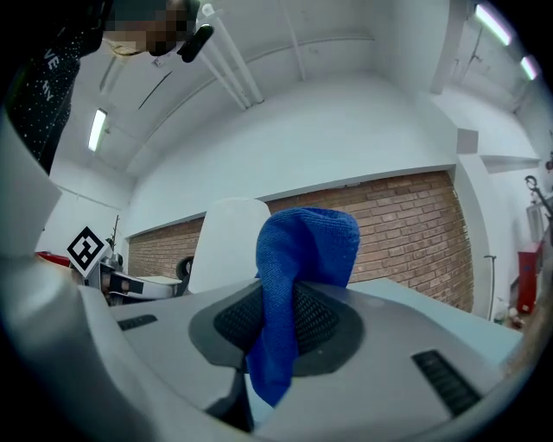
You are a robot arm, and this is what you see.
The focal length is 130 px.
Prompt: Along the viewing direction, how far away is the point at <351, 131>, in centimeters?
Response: Close to 87.1 centimeters.

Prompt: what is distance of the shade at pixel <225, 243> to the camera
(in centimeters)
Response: Around 20.6 centimeters.

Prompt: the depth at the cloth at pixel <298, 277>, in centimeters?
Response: It's about 9.9 centimeters away.

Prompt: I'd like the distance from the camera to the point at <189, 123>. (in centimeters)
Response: The camera is 174.2 centimeters from the point at <189, 123>.

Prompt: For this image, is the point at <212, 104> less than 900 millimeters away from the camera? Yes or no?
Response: no

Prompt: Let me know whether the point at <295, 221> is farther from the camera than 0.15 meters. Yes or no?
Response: no

